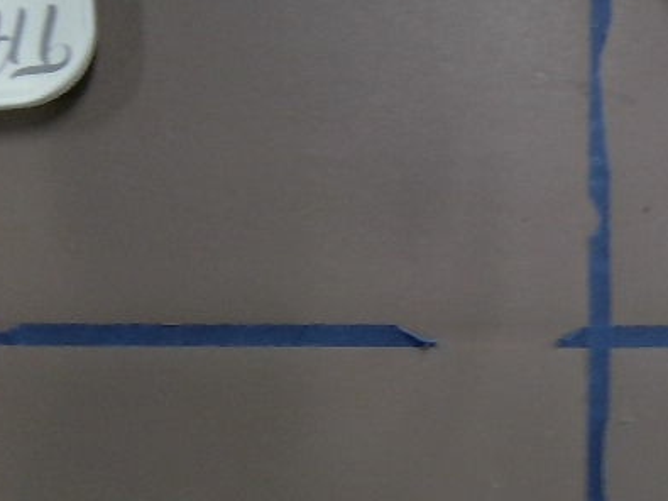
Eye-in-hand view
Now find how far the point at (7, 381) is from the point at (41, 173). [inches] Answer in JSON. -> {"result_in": 3.6}
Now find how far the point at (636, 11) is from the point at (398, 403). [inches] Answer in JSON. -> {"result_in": 8.2}
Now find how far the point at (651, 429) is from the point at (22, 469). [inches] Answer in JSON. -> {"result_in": 10.9}
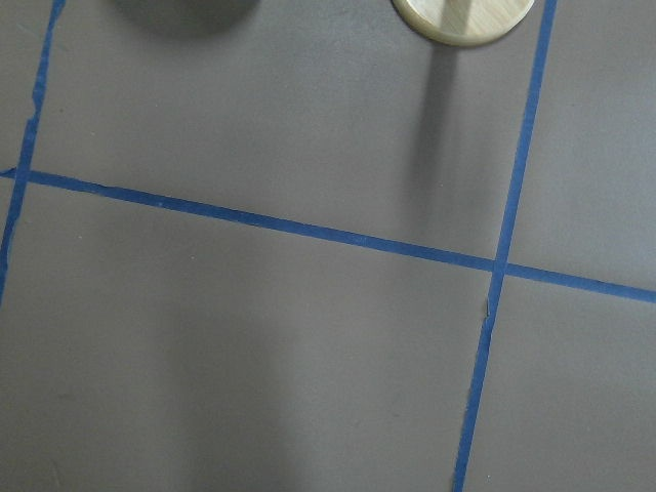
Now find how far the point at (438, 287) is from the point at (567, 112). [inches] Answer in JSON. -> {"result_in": 7.3}
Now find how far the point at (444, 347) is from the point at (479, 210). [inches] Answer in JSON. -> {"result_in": 4.7}
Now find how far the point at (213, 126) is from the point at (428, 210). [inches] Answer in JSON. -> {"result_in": 7.5}
